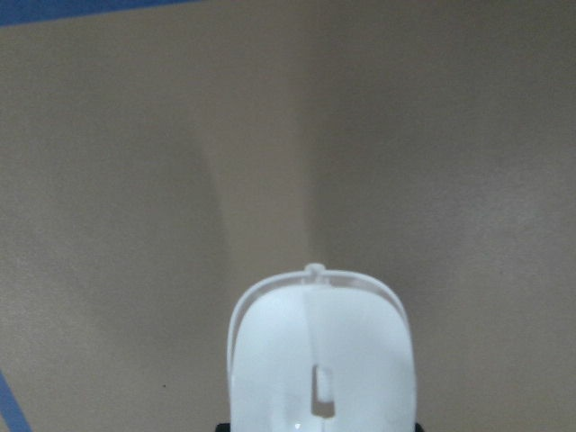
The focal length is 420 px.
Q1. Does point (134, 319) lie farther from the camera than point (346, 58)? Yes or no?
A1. yes

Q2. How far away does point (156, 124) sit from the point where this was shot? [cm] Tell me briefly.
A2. The distance from the camera to point (156, 124) is 17.0 centimeters.

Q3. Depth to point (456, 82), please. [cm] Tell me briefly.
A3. In camera coordinates, point (456, 82) has a depth of 16.5 centimeters.

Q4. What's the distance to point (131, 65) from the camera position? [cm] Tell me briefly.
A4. Point (131, 65) lies at roughly 16.0 centimeters from the camera.

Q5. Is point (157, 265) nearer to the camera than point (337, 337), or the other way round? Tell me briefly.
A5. In the comparison between point (337, 337) and point (157, 265), the closer to the camera is point (337, 337).

